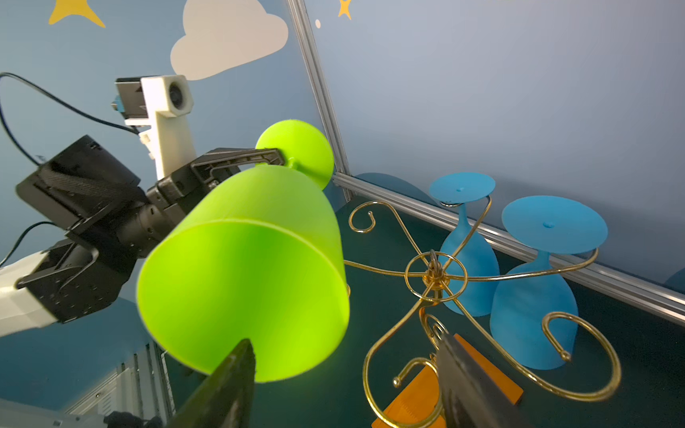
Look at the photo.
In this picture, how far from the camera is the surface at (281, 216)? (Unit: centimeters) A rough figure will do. 10 cm
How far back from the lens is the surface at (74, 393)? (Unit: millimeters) 675 mm
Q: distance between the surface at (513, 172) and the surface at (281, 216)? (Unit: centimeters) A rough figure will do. 57 cm
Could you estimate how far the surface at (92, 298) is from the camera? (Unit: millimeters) 280 mm
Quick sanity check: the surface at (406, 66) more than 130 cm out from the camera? no
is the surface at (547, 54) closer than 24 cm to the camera no
